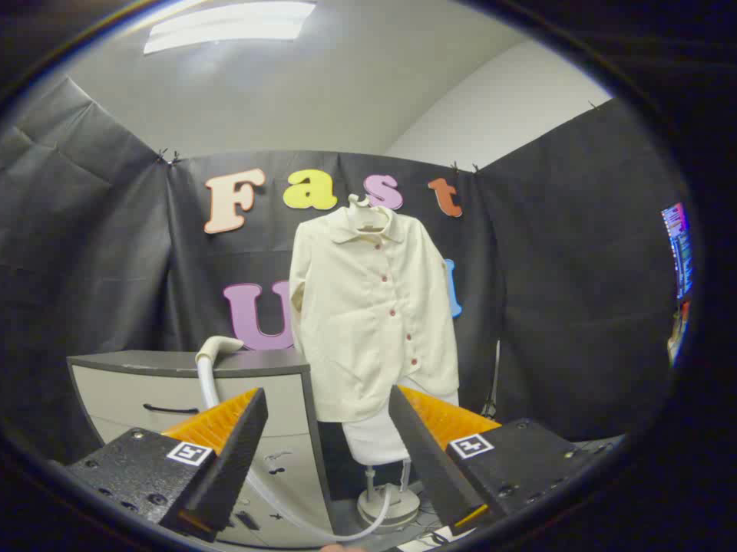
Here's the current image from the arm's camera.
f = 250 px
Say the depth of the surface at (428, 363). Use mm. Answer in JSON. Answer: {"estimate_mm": 587}
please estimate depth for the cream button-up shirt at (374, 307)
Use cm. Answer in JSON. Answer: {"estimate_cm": 59}
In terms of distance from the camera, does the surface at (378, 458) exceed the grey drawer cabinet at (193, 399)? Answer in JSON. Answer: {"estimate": true}
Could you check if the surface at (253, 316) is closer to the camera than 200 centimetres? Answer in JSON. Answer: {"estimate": true}
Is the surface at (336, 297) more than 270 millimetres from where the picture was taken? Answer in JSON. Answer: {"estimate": true}
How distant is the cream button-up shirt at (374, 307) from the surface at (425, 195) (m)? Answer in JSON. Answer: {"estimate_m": 0.92}
